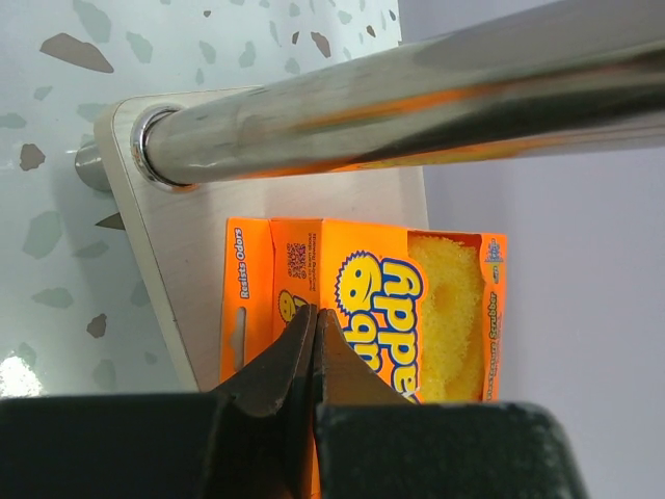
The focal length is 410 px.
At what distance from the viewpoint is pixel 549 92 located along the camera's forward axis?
6.0 cm

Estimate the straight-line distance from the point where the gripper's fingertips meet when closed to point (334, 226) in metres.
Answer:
0.04

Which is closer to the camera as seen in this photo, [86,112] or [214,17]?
[86,112]

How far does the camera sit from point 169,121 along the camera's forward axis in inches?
5.12

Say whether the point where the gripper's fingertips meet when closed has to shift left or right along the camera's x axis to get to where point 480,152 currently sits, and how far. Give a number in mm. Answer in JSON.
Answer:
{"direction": "right", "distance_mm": 34}

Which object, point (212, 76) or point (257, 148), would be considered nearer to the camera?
point (257, 148)

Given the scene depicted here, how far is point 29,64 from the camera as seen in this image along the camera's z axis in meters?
0.16

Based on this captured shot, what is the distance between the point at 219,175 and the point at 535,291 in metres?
0.37

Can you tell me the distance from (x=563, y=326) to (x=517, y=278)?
2.53 inches

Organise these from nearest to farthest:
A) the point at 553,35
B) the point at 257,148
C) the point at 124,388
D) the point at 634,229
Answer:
1. the point at 553,35
2. the point at 257,148
3. the point at 124,388
4. the point at 634,229

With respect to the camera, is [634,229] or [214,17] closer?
[214,17]

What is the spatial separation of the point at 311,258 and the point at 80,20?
0.484ft

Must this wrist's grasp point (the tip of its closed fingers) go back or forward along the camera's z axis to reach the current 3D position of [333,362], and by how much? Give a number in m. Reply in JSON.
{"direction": "back", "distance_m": 0.053}

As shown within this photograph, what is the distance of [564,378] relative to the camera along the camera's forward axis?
418 millimetres

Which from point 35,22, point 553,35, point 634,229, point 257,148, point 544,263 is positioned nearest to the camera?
point 553,35

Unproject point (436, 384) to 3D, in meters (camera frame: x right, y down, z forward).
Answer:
(0.046, 0.062, 0.191)

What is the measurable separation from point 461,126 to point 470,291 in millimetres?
147

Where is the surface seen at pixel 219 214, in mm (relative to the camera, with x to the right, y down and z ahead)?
(-47, -15, 160)

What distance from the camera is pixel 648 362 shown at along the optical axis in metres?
0.36

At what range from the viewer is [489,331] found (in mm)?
209

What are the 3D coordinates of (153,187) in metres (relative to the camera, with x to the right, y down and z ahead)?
(-0.064, -0.023, 0.140)

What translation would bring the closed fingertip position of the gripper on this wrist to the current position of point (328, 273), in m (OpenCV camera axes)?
(0.004, -0.017, 0.002)

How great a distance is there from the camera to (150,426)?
0.03 meters

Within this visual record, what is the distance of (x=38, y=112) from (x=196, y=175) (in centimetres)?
9.3

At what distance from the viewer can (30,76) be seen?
163 mm

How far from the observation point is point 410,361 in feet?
0.57

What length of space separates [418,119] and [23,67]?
0.567 feet
